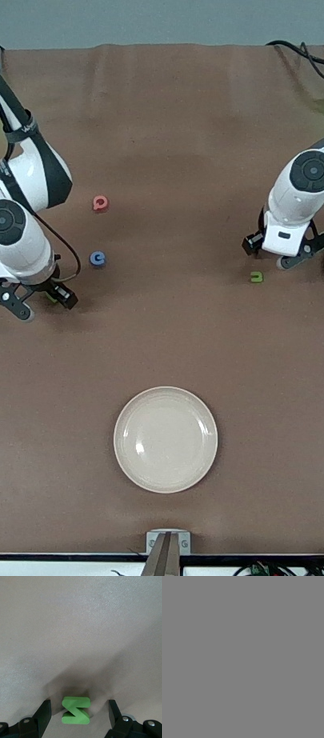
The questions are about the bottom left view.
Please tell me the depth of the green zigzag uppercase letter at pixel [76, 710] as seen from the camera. 14.5 centimetres.
